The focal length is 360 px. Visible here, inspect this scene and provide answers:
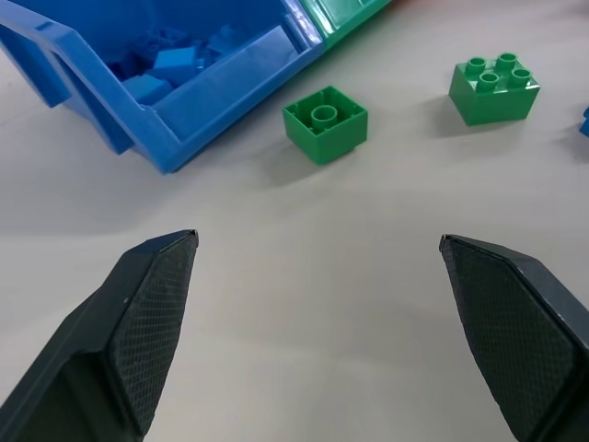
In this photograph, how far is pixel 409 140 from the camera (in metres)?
0.19

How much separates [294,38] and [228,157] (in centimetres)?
7.8

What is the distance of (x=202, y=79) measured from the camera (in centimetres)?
18.3

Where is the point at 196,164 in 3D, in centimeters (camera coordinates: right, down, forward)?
(-5.5, -3.3, 20.4)

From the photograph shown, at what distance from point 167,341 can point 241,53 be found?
0.16 meters

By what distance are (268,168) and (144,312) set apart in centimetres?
13.4

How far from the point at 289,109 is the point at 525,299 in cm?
15.4

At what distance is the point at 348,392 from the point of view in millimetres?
113

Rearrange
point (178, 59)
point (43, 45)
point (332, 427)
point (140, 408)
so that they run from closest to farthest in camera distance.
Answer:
point (140, 408), point (332, 427), point (43, 45), point (178, 59)

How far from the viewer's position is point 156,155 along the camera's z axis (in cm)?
17.7

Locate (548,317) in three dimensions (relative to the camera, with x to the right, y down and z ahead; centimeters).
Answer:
(4.5, 1.7, 6.3)

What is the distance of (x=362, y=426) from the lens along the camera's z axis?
104 millimetres

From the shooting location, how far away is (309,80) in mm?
242

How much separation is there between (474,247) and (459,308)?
0.060 ft

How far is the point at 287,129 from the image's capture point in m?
0.20

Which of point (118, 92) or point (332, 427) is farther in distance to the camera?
point (118, 92)

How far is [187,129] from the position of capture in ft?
0.59

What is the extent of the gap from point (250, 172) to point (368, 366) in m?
0.12

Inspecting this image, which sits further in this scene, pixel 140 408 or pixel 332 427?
pixel 332 427

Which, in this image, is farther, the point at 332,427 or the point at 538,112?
the point at 538,112

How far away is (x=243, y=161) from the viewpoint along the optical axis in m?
0.20

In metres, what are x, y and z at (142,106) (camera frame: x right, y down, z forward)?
(-0.073, -0.056, 0.173)

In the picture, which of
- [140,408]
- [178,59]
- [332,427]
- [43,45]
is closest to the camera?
[140,408]
